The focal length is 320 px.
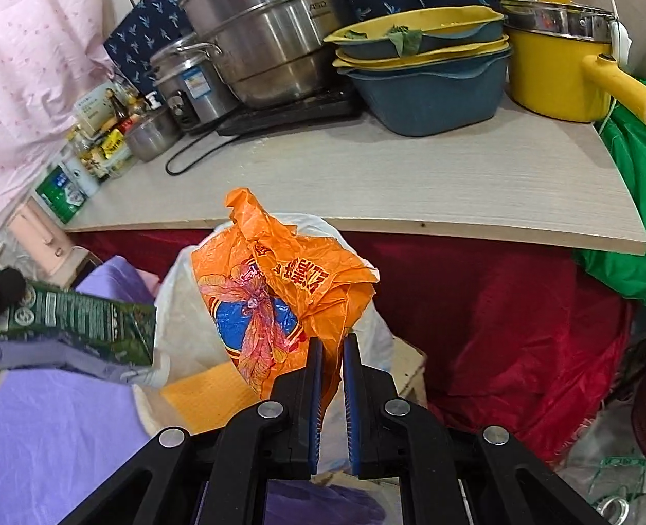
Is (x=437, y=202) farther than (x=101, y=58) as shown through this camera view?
No

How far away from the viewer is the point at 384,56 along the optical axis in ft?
0.895

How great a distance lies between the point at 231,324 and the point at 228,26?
0.451m

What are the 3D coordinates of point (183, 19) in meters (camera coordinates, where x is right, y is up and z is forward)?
(-0.442, 0.761, 0.708)

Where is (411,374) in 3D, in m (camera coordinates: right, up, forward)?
(0.132, -0.167, 0.443)

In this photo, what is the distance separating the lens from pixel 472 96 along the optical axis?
30.1 cm

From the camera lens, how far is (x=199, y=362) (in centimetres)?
34.5

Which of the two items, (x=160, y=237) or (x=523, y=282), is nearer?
(x=523, y=282)

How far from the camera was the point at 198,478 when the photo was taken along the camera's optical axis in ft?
0.201

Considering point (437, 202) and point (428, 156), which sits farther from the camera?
point (428, 156)

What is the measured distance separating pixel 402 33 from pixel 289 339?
0.950 feet

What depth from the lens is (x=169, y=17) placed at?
70.6 centimetres

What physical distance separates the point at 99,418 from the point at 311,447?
0.368 metres

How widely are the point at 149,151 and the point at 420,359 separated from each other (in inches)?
33.58

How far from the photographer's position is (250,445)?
0.062 metres

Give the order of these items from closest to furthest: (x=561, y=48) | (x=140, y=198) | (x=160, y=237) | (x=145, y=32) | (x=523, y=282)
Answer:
(x=561, y=48) < (x=523, y=282) < (x=140, y=198) < (x=160, y=237) < (x=145, y=32)

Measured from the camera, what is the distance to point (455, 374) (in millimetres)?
584

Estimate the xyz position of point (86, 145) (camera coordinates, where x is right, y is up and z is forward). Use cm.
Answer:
(-86.4, 42.6, 86.3)

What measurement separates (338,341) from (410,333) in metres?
0.499

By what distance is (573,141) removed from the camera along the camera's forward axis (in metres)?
0.266

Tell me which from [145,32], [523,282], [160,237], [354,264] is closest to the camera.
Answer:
[354,264]

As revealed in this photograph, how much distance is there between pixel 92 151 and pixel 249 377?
117.7cm

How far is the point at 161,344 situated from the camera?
0.311 metres
